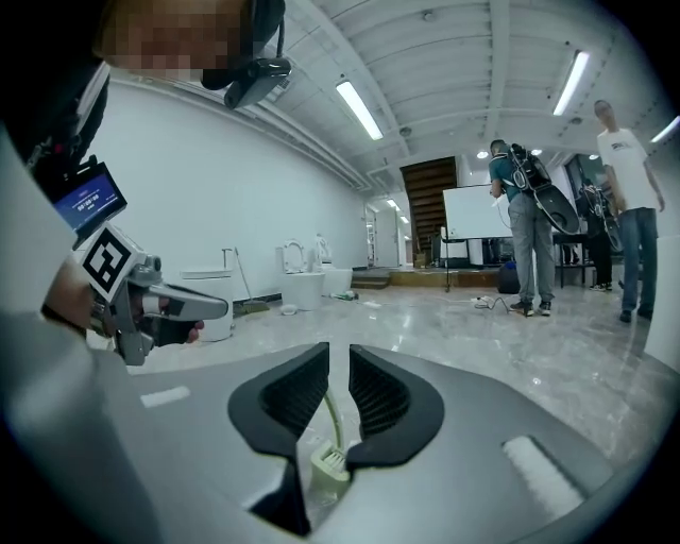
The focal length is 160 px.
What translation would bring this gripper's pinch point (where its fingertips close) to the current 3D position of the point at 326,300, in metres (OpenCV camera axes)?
(-0.185, 0.418, 2.035)

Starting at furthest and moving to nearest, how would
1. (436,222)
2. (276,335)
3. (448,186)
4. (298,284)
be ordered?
1. (436,222)
2. (448,186)
3. (298,284)
4. (276,335)

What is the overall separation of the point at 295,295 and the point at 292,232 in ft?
3.897

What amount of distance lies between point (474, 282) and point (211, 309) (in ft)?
10.761

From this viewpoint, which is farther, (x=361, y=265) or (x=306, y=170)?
(x=361, y=265)

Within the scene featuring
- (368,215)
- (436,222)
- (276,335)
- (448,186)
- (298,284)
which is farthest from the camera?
(368,215)

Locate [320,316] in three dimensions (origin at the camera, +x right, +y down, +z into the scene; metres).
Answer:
(-0.194, 0.480, 1.470)

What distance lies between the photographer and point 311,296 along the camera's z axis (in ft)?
5.405

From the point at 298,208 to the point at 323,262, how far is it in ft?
3.287

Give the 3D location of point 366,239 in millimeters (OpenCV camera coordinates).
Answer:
(747, -773, 4668)

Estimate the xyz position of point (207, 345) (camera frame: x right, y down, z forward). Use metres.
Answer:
(-0.831, 0.502, 0.766)

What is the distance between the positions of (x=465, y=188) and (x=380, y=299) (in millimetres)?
2295

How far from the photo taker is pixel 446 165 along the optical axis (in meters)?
2.921

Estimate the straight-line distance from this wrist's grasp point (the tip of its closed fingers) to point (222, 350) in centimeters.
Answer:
105.0

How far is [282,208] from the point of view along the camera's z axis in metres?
2.260

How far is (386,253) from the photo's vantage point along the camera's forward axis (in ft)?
16.692

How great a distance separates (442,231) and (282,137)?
3.815 m

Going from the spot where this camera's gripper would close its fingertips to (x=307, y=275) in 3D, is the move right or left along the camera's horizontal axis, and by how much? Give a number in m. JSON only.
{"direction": "left", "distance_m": 0.331}

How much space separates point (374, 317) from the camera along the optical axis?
1.378 meters

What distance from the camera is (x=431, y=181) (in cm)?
335.9

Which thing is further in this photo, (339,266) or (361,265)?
(361,265)

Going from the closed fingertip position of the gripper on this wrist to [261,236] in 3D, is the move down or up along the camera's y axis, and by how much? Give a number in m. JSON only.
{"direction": "up", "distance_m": 0.443}

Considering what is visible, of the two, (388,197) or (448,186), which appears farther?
(388,197)

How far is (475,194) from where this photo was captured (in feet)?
6.597

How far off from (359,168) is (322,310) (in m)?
3.524

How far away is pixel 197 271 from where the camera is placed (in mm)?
748

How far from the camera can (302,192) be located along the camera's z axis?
8.542 feet
